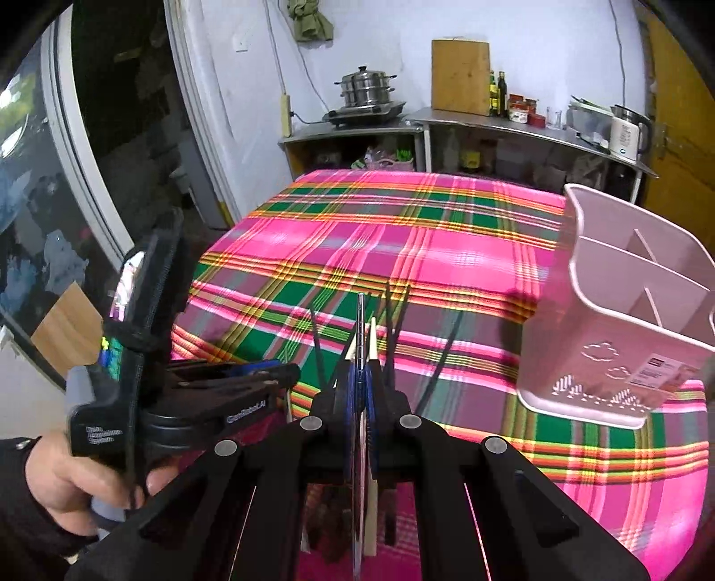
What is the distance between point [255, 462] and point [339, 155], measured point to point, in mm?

1511 millimeters

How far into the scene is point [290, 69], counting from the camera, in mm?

1056 millimeters

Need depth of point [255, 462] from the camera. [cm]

6.4 centimeters

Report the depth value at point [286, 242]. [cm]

38.6 centimeters

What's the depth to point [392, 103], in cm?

107.5 centimeters

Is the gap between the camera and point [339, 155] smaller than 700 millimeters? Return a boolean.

false

